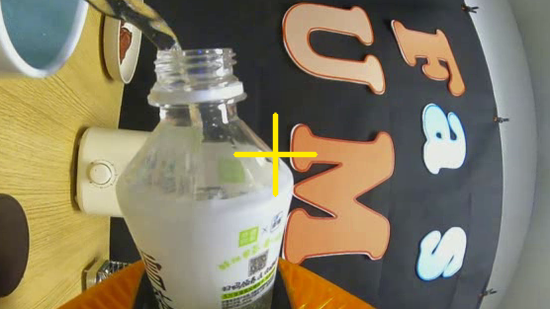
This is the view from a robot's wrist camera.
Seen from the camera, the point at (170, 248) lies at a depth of 9 cm.
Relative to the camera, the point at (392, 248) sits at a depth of 71 cm.
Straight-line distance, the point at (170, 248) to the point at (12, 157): 20 cm.
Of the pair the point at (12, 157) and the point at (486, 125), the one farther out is the point at (486, 125).
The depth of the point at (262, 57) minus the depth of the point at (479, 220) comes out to -22 cm.
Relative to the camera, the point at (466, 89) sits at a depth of 95 cm.
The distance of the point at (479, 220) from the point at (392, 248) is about 43 cm.
